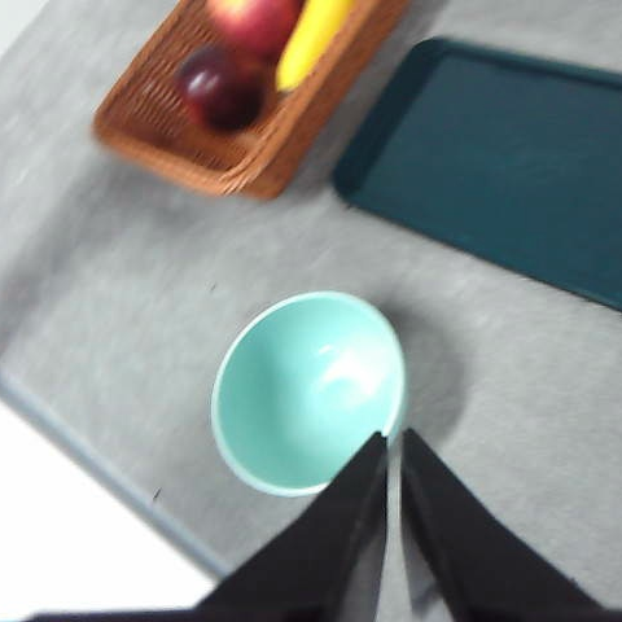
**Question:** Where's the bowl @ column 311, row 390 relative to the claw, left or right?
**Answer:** left

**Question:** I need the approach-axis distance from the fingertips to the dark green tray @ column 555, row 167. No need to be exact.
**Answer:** about 30 centimetres

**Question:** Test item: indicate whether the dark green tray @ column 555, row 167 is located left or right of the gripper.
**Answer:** right

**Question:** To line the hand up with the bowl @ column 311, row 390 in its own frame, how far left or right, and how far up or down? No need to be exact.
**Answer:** 5 centimetres to the left and 12 centimetres down

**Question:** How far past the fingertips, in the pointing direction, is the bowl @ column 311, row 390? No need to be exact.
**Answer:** about 24 centimetres

